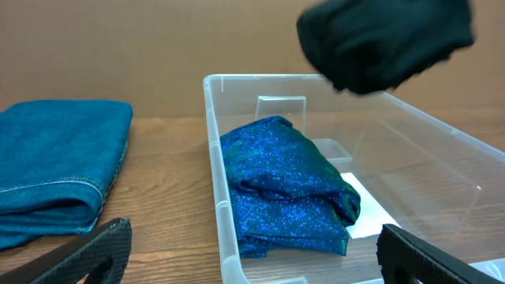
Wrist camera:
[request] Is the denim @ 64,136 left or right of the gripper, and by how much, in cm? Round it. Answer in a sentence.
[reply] Centering the tool tip on the denim @ 64,136 calls for a sideways translation of 29 cm left.
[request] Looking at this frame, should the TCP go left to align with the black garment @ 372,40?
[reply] No.
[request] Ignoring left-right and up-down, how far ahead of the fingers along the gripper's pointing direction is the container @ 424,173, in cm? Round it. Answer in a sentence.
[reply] Looking down the gripper's axis, the fingertips are behind the container @ 424,173 by 21 cm.
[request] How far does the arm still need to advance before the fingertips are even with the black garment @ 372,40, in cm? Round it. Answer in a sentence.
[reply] The remaining forward travel before the fingers are even with the black garment @ 372,40 is 17 cm.
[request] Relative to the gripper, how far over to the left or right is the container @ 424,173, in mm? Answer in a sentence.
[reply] The horizontal offset in the image from the tool tip to the container @ 424,173 is 224 mm right.
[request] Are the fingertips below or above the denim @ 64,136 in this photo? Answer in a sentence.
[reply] The fingertips appear below the denim @ 64,136 in the photo.
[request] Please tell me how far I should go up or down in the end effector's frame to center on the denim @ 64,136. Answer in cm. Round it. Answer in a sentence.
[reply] The up/down offset of the denim @ 64,136 from the tool axis, in gripper coordinates, is 9 cm down.
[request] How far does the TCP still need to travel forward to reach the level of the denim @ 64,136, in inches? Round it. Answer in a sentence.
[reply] Counting only the direction the gripper points, the denim @ 64,136 is ahead of the jaw tips by 11 in.
